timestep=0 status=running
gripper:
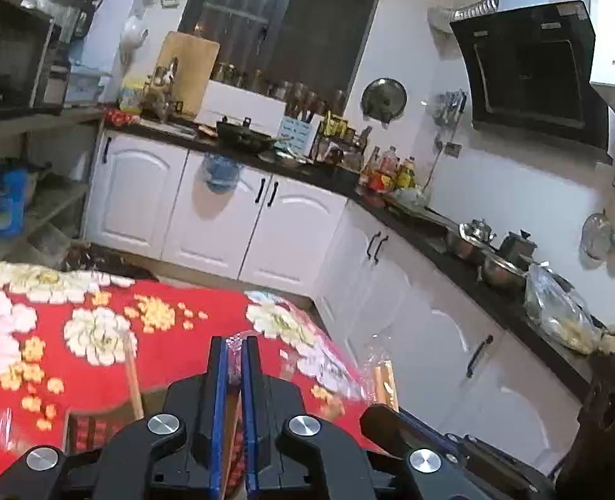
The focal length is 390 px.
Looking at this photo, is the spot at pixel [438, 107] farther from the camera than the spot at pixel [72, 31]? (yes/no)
Yes.
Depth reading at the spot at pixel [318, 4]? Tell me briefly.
About 218 cm.
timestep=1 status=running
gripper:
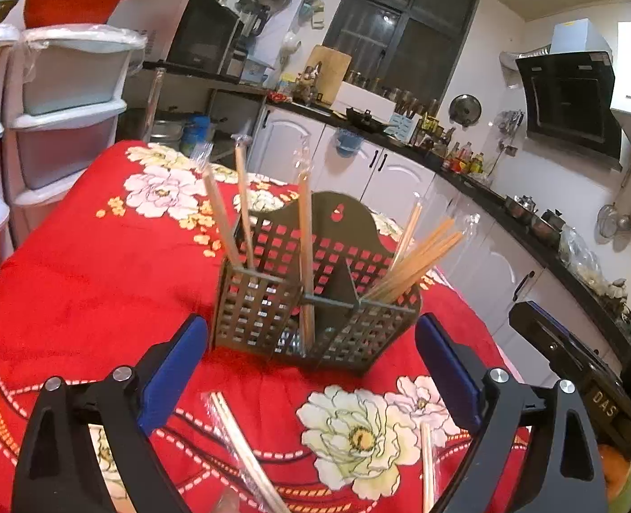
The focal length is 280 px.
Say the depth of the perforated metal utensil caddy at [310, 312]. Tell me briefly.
24 cm, roughly.
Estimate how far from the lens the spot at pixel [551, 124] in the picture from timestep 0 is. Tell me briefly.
Close to 133 cm.
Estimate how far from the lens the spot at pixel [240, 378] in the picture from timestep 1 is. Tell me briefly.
23 cm or so.
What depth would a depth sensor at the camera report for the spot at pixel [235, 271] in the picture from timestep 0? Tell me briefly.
The spot at pixel [235, 271] in the picture from timestep 0 sits about 198 cm away.
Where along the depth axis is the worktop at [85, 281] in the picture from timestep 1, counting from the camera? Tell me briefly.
Roughly 22 cm.
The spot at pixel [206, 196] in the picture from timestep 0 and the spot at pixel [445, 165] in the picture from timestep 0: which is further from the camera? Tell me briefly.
The spot at pixel [445, 165] in the picture from timestep 0, it's more distant.
